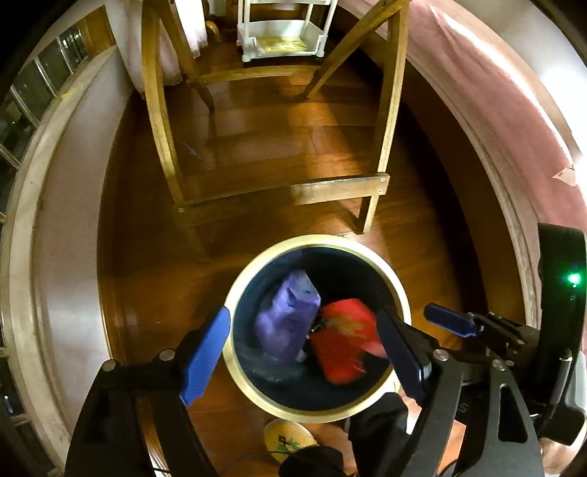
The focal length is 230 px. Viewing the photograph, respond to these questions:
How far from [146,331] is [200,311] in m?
0.163

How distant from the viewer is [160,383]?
0.055 metres

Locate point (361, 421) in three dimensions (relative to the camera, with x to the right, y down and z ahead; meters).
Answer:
(0.124, 0.374, 0.373)

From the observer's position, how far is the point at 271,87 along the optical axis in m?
0.673

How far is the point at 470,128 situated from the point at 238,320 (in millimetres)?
602

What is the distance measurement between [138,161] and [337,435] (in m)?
0.962

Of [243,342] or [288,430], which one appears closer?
[243,342]

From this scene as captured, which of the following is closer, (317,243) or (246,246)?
(317,243)

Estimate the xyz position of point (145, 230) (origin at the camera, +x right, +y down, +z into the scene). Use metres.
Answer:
(-0.410, -0.049, 0.477)

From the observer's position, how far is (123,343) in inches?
14.96

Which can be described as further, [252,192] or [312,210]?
[312,210]

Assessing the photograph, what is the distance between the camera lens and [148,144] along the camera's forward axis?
0.539 m

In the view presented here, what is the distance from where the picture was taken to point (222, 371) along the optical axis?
436 millimetres

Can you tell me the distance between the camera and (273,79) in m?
0.689

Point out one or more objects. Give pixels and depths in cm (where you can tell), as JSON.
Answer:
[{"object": "white shelf cart", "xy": [286, 33]}, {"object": "patterned slipper", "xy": [290, 436], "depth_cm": 37.2}, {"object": "purple bag", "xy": [286, 323]}, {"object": "purple scrap", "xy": [192, 150], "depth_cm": 56.3}, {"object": "round bin", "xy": [256, 264], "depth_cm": 25.7}, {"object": "pink cloth", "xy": [477, 73]}]

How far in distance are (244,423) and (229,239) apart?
1.497 feet

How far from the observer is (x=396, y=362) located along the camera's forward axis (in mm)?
85

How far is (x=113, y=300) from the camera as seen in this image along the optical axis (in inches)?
15.53
